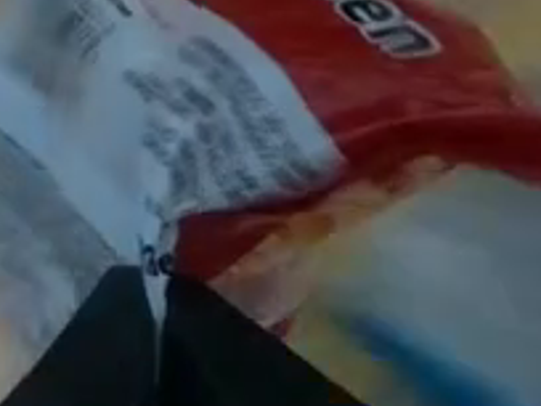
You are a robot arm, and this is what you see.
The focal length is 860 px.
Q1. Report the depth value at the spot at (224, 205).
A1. 10.7 cm.

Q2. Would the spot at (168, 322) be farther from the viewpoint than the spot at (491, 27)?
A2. No.

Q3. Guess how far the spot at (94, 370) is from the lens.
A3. 7.5 cm.

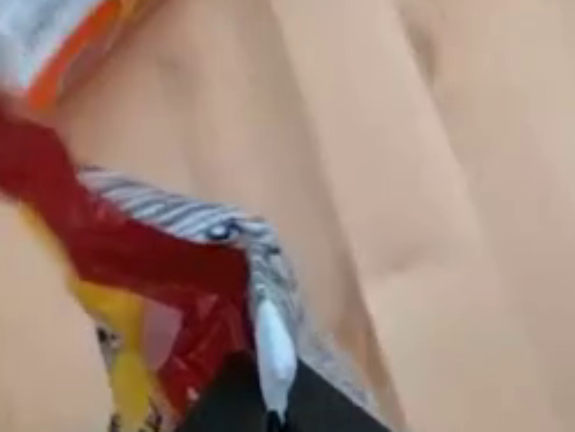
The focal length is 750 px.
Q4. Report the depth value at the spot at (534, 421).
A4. 25.1 cm.

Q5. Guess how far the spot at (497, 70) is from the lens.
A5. 27.8 cm.

